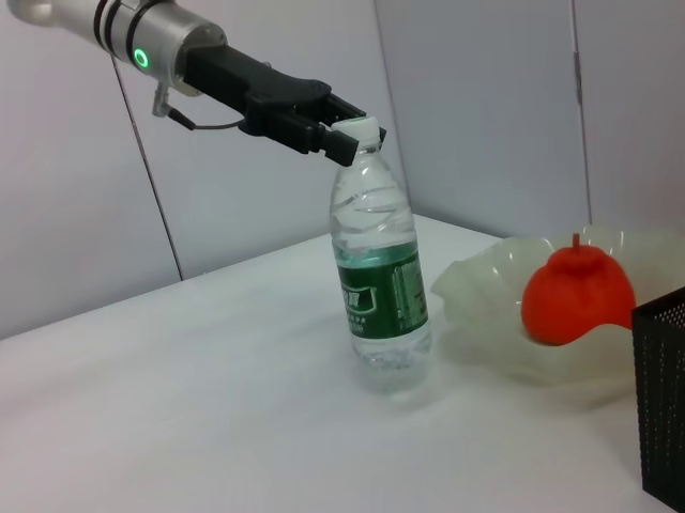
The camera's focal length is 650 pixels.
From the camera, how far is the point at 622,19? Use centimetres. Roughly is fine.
~54 cm

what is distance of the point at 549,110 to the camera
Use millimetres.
~659 mm

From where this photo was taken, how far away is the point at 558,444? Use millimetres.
~414 mm

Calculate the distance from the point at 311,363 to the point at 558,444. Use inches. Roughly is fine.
~9 in

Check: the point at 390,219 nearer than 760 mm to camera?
yes

